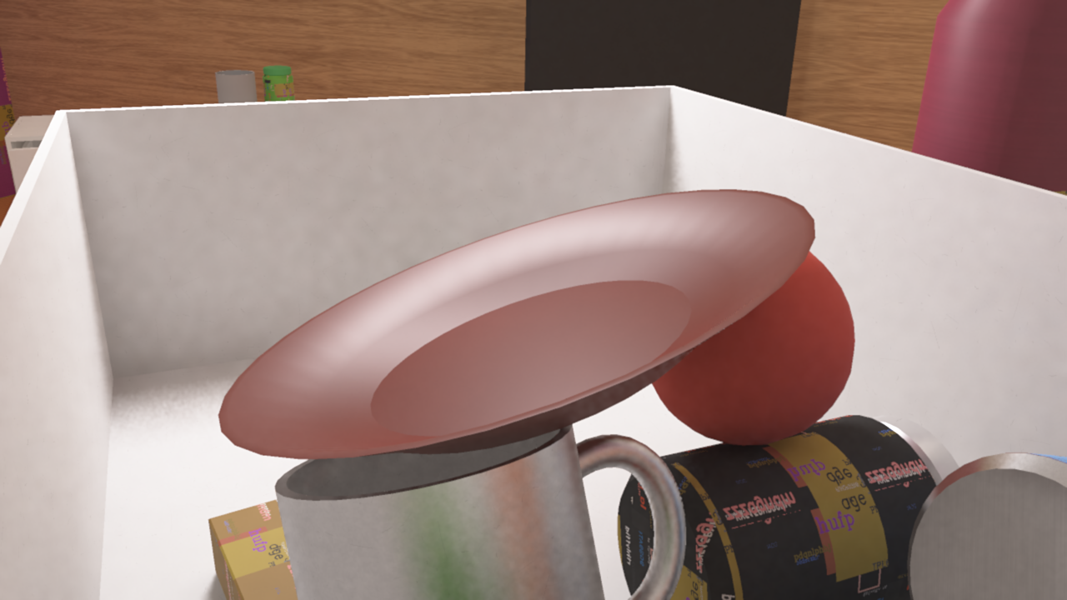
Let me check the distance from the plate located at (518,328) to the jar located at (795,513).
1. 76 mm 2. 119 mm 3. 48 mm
2.
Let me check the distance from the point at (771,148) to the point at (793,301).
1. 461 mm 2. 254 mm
2.
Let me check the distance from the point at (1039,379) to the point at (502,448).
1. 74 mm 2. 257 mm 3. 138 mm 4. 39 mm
2.
